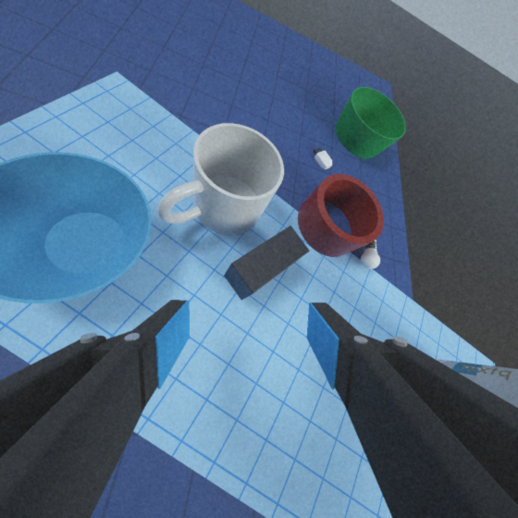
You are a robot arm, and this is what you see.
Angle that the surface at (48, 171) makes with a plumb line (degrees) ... 30
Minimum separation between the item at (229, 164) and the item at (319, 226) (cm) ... 5.2
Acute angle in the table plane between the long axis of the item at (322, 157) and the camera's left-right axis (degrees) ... 57
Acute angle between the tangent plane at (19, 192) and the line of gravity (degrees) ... 33
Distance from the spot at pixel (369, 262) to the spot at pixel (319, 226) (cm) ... 9.0
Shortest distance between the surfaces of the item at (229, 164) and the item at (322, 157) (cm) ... 12.6
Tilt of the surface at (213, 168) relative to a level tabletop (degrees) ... 90
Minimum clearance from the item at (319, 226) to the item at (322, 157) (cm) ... 4.8
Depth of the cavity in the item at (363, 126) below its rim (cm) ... 4.7
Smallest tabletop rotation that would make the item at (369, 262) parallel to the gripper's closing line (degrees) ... 76
